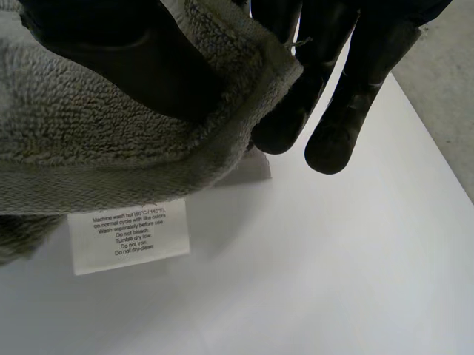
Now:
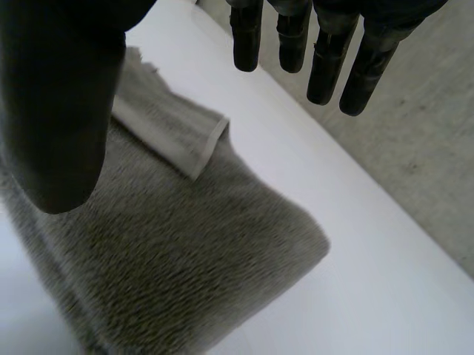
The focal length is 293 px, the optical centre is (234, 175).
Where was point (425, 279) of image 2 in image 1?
[387, 150]
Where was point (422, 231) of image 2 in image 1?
[412, 109]
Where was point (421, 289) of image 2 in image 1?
[377, 157]
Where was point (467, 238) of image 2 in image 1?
[459, 120]
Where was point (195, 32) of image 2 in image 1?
out of view
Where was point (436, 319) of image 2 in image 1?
[379, 184]
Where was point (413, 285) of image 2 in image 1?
[368, 152]
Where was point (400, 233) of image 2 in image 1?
[380, 103]
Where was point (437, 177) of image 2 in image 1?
[449, 43]
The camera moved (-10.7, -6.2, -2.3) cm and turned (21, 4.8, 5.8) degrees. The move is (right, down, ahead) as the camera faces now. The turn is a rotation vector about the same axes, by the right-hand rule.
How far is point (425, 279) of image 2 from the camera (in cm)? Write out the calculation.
In image 1: (387, 150)
Lens distortion: small
Corrected for the turn = (387, 150) rotated by (-21, -4.8, -5.8) degrees = (363, 244)
Shift in x = 363 - 425 = -62 px
Pixels from centre = 363 - 234 = 129 px
Depth = (focal length × move right - pixels from centre × move ahead) / shift = (293 × (-10.7) - 129 × (-2.3)) / (-62) = (-3135.1 - (-296.7)) / (-62) = -2838.4 / (-62) = 45.8 cm
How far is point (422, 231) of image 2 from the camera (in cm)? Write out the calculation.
In image 1: (412, 109)
Lens distortion: small
Corrected for the turn = (412, 109) rotated by (-21, -4.8, -5.8) degrees = (374, 203)
Shift in x = 374 - 422 = -48 px
Pixels from centre = 374 - 234 = 140 px
Depth = (focal length × move right - pixels from centre × move ahead) / shift = (293 × (-10.7) - 140 × (-2.3)) / (-48) = (-3135.1 - (-322)) / (-48) = -2813.1 / (-48) = 58.6 cm
